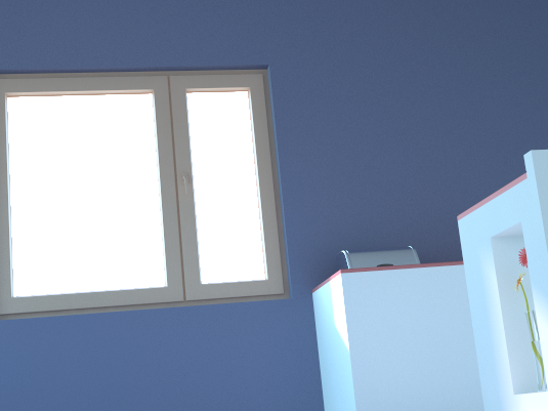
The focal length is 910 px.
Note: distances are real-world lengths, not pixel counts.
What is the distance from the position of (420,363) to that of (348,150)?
132cm

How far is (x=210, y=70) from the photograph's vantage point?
488cm

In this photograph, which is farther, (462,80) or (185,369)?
(462,80)

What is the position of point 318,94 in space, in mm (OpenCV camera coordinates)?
(238, -595, 4888)

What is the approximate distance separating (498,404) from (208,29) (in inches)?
109

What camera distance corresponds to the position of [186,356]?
4.44m

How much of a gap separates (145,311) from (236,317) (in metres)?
0.44

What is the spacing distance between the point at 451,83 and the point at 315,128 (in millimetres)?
835

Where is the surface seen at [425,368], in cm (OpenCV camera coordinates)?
(67, 72, 401)

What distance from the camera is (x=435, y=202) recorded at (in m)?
4.86

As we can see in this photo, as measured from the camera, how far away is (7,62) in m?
4.64

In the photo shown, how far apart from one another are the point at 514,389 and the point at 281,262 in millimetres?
2060

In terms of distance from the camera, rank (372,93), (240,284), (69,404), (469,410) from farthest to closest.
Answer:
1. (372,93)
2. (240,284)
3. (69,404)
4. (469,410)

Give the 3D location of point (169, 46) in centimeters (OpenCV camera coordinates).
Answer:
(-55, -84, 481)

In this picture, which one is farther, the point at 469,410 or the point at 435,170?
the point at 435,170

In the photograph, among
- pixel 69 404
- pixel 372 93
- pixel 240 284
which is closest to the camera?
pixel 69 404

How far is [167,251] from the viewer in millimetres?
4588

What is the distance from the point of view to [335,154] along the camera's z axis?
4825 millimetres

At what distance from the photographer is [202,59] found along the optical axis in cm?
482

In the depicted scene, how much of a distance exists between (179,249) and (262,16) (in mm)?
1356

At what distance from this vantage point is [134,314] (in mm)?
4441

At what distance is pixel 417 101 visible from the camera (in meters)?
4.98
